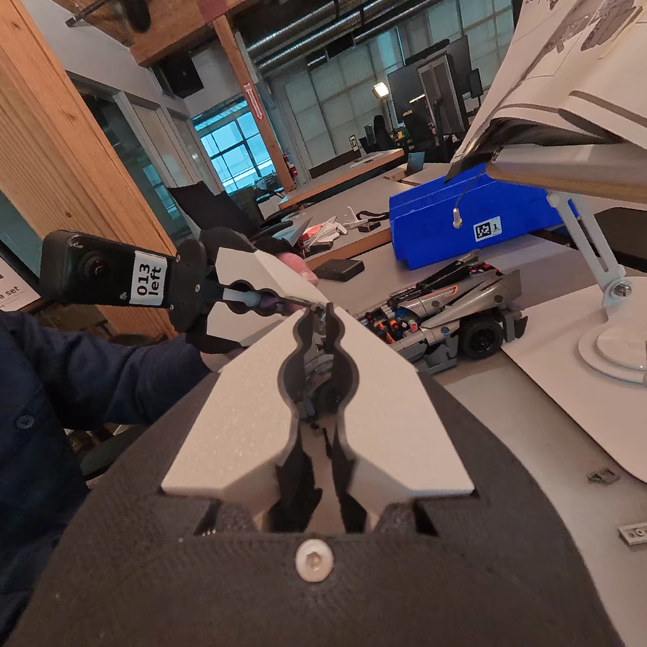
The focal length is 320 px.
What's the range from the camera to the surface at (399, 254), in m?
0.579
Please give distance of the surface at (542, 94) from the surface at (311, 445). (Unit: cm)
32.3
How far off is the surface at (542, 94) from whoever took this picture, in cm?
20.5
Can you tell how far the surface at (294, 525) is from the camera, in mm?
250
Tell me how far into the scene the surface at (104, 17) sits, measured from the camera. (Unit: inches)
147.1
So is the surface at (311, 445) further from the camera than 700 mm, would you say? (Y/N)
N
